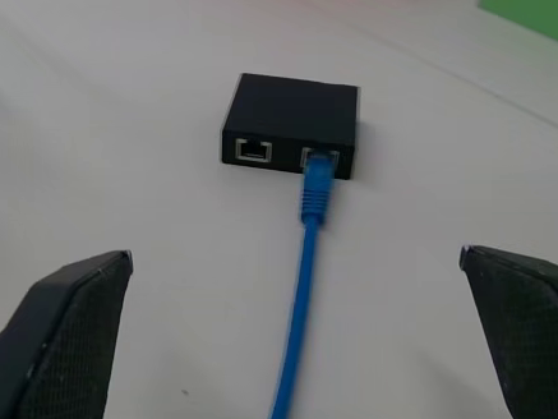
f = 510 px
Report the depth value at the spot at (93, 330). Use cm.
7.7 centimeters or so.
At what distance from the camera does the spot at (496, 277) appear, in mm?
92 millimeters from the camera.
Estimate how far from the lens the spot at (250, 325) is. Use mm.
Estimated at 157 millimeters.
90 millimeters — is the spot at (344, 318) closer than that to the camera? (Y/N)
N.
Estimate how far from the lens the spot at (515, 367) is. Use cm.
Somewhere near 8.5 centimeters.
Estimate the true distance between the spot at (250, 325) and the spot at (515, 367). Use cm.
Around 8.8 centimeters.
